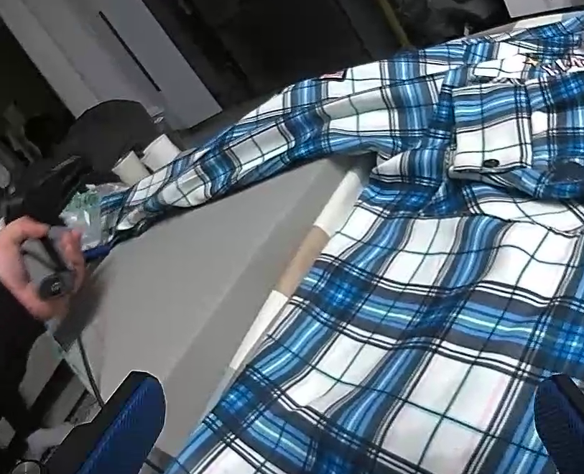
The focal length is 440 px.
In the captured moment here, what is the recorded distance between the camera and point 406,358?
201 mm

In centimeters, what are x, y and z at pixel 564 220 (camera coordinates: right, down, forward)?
(15.2, -1.0, 21.3)

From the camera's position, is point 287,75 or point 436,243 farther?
point 287,75

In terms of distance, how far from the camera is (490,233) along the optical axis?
8.92 inches

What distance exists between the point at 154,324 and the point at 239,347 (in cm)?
8.1

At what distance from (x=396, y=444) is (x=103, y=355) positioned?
0.862 ft

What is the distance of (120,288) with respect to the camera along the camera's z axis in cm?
41.5

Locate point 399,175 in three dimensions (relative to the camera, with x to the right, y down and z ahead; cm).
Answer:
(8.1, -4.7, 32.9)

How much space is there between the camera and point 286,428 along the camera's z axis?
0.714ft

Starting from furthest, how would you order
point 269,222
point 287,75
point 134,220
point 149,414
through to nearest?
point 287,75, point 134,220, point 269,222, point 149,414

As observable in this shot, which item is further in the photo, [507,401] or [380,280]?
[380,280]

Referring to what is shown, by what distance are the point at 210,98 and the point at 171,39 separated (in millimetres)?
476

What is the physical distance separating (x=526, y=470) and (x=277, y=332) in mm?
176

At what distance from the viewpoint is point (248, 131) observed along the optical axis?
39.6 cm

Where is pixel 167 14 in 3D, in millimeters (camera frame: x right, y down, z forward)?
(-795, -1344, 2378)

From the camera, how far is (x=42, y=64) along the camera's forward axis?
95.16 inches

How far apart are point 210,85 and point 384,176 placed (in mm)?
2625

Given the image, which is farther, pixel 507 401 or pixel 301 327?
pixel 301 327

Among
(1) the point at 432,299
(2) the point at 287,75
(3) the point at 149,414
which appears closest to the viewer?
(3) the point at 149,414

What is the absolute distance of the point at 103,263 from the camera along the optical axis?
51.8 cm

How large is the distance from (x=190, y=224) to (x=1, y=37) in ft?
10.00

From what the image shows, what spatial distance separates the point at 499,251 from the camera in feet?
0.70

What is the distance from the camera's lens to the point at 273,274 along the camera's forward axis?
31.1 cm
